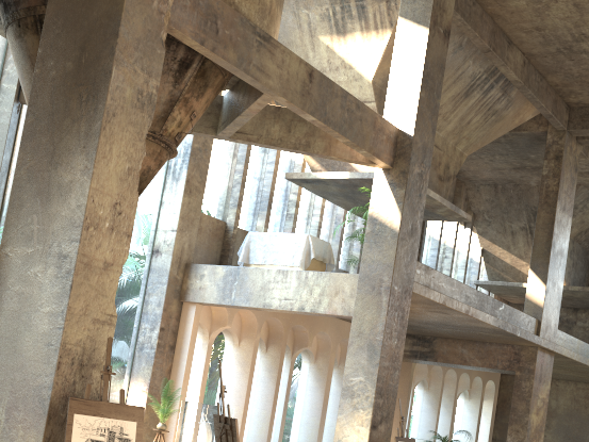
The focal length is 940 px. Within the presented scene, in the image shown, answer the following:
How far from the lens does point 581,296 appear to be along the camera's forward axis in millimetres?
27058

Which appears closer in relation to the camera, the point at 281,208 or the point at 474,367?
the point at 474,367

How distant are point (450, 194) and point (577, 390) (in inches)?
303

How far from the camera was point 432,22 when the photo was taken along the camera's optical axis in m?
15.3

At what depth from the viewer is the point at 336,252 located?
849 inches

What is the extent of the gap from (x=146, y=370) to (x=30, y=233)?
8332mm

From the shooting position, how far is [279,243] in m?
17.1

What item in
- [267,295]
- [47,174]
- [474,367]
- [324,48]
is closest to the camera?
[47,174]

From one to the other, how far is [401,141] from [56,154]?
7271mm

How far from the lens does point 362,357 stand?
1439cm

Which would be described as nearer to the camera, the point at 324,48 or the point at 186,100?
the point at 186,100

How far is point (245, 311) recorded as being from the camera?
1864 cm

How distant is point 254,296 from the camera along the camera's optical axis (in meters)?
16.3

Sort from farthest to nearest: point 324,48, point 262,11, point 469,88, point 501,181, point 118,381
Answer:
1. point 118,381
2. point 501,181
3. point 469,88
4. point 324,48
5. point 262,11

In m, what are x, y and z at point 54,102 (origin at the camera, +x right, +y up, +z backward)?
(-2.28, 1.11, -9.11)

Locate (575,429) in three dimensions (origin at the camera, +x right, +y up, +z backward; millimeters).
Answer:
(8716, -6459, -28389)

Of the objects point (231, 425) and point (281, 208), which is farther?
point (281, 208)

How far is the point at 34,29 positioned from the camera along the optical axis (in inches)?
467

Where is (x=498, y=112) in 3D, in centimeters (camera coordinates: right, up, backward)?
(445, 234, -2054)

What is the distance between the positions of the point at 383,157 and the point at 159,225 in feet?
16.1

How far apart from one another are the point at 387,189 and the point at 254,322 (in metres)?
5.13

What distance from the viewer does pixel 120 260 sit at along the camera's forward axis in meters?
8.87

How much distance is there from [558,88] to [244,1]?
10.7 metres
